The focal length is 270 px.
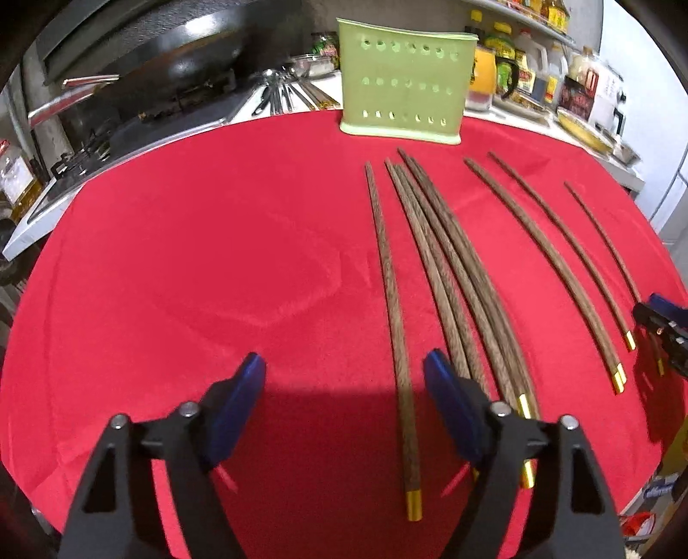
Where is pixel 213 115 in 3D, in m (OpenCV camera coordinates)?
(-0.211, -0.283, 0.326)

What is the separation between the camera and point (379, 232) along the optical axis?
167mm

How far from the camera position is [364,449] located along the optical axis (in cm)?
10.1

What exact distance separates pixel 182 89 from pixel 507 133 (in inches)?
23.02

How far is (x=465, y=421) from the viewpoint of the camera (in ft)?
0.240

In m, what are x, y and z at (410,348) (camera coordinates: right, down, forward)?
(0.033, 0.029, 0.127)

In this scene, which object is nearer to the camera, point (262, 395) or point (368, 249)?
point (262, 395)

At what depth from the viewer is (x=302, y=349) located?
12.8cm

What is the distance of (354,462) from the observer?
0.322 feet

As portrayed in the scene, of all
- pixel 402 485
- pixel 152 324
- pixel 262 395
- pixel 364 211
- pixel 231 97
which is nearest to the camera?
pixel 402 485

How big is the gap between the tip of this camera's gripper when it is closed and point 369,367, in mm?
15

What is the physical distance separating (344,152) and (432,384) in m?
0.218

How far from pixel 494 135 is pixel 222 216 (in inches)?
13.85

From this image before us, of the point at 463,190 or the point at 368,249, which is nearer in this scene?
the point at 368,249

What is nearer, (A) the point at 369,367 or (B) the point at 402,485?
(B) the point at 402,485

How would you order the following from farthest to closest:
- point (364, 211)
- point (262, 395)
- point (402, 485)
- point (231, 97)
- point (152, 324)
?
point (231, 97) → point (364, 211) → point (152, 324) → point (262, 395) → point (402, 485)

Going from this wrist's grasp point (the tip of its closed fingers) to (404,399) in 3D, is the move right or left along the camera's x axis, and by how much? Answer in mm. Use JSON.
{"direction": "right", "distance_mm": 28}

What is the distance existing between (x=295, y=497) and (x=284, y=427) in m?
0.034

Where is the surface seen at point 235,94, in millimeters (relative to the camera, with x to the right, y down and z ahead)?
(-217, -393, 395)

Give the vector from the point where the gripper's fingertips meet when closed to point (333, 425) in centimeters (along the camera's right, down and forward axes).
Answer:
(-0.4, 2.6, -2.3)

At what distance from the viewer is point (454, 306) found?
5.30 inches

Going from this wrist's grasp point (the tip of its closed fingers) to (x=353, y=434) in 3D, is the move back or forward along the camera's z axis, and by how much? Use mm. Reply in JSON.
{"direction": "back", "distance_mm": 25}

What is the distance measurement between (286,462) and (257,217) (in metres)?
0.159

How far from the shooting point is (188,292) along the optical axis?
0.486 ft

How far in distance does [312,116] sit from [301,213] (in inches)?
8.00

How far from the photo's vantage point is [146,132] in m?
0.350

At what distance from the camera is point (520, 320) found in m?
0.131
